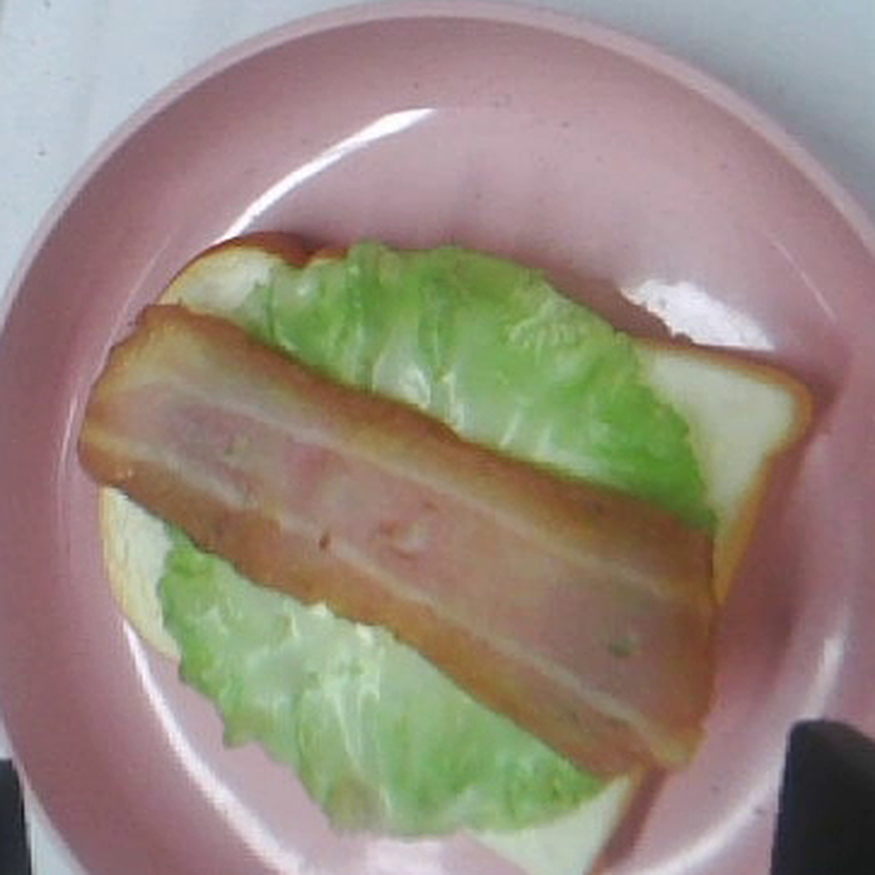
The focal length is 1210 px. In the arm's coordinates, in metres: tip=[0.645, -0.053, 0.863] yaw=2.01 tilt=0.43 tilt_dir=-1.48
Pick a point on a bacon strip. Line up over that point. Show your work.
Bacon strip: at (554, 593)
Where the gripper would land: (596, 575)
Offset right in the picture ≈ -0.008 m
Offset up in the picture ≈ -0.004 m
Picture right, in the arm's axes = (cos(yaw), sin(yaw)) = (cos(2.01), sin(2.01)) = (-0.425, 0.905)
Picture up, in the arm's axes = (-sin(yaw), cos(yaw)) = (-0.905, -0.425)
Move = offset right * picture right + offset up * picture up = -0.008 * (-0.425, 0.905) + (-0.004) * (-0.905, -0.425) = (0.007, -0.006) m
Goal = tip + move = (0.645, -0.053) + (0.007, -0.006) = (0.652, -0.059) m
Distance to move = sqrt(0.007^2 + (-0.006)^2) = 0.009 m
Lined up before moving (within 0.02 m)? 0.009 < 0.02, so yes
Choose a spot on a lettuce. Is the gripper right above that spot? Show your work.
Lettuce: at (462, 334)
Where the gripper would land: (596, 575)
Offset right in the picture ≈ -0.028 m
Offset up in the picture ≈ 0.041 m
Picture right, in the arm's axes = (cos(yaw), sin(yaw)) = (cos(2.01), sin(2.01)) = (-0.425, 0.905)
Picture up, in the arm's axes = (-sin(yaw), cos(yaw)) = (-0.905, -0.425)
Move = offset right * picture right + offset up * picture up = -0.028 * (-0.425, 0.905) + 0.041 * (-0.905, -0.425) = (-0.025, -0.043) m
Goal = tip + move = (0.645, -0.053) + (-0.025, -0.043) = (0.620, -0.096) m
Distance to move = sqrt((-0.025)^2 + (-0.043)^2) = 0.050 m
Lined up (within 0.02 m)? 0.050 >= 0.02, so no
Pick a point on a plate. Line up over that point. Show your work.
Plate: at (537, 136)
Where the gripper would land: (596, 575)
Offset right in the picture ≈ -0.022 m
Offset up in the picture ≈ 0.077 m
Picture right, in the arm's axes = (cos(yaw), sin(yaw)) = (cos(2.01), sin(2.01)) = (-0.425, 0.905)
Picture up, in the arm's axes = (-sin(yaw), cos(yaw)) = (-0.905, -0.425)
Move = offset right * picture right + offset up * picture up = -0.022 * (-0.425, 0.905) + 0.077 * (-0.905, -0.425) = (-0.060, -0.053) m
Goal = tip + move = (0.645, -0.053) + (-0.060, -0.053) = (0.585, -0.106) m
Distance to move = sqrt((-0.060)^2 + (-0.053)^2) = 0.080 m
Lined up before moving (within 0.02 m)? 0.080 >= 0.02, so no
